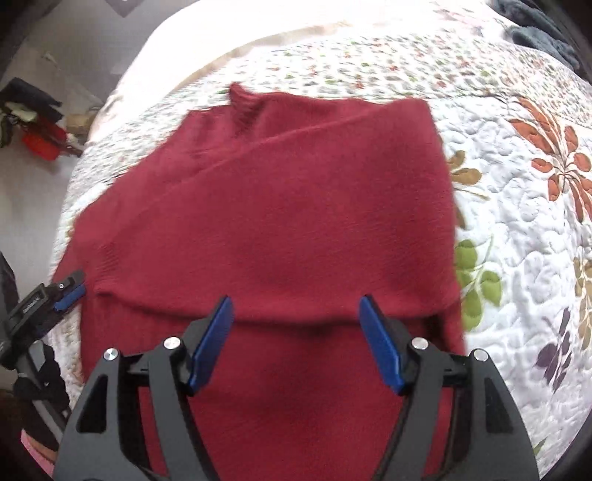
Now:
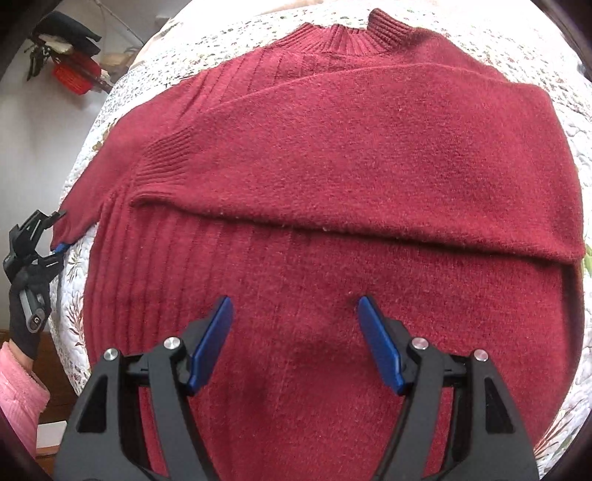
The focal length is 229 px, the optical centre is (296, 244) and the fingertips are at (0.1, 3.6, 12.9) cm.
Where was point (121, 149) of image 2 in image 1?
[82, 247]
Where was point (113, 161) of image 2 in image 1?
[78, 258]
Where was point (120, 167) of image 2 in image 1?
[84, 264]
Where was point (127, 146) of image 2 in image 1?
[85, 245]
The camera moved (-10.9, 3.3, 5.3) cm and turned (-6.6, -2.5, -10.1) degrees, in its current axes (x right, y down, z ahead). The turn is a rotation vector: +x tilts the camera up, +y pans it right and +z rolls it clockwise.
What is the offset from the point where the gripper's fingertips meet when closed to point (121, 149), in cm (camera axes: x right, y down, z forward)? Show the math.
Same point in image 1: (82, 247)
Lens distortion: too large to triangulate
Depth by eye ≈ 19.7 cm
Right of the camera ≈ -21.2 cm
Down from the camera ≈ -11.4 cm
Offset = (right, down, depth) - fingertips = (-21.2, -11.4, 19.7) - (0.1, 3.6, 12.9) = (-21.3, -15.0, 6.8) cm
Between the fingers? no
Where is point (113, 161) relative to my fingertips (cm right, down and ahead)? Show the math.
Same point in image 1: (78, 258)
Lens distortion: too large to triangulate
Depth by eye ≈ 19.6 cm
Right of the camera ≈ -22.2 cm
Down from the camera ≈ -9.9 cm
Offset = (right, down, depth) - fingertips = (-22.2, -9.9, 19.6) - (0.1, 3.6, 12.9) = (-22.3, -13.5, 6.7) cm
Between the fingers? no
